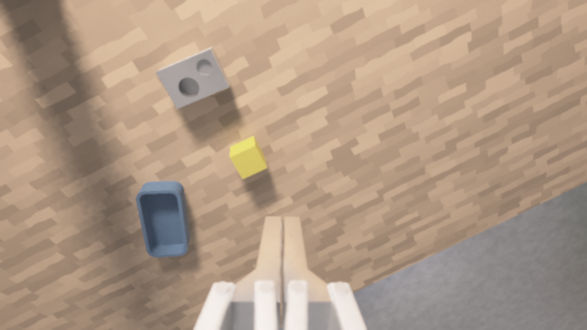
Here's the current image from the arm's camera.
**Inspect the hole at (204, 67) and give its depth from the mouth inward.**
about 4mm

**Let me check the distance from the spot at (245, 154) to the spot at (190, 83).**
about 109mm

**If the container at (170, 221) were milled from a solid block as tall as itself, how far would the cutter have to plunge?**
about 22mm

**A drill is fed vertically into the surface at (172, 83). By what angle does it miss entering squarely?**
about 0 degrees

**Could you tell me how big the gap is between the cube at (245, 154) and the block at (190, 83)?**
about 79mm

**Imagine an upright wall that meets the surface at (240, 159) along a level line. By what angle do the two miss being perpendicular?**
about 1 degree

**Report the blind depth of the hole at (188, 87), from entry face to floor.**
about 19mm

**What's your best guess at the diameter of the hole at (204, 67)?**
about 18mm

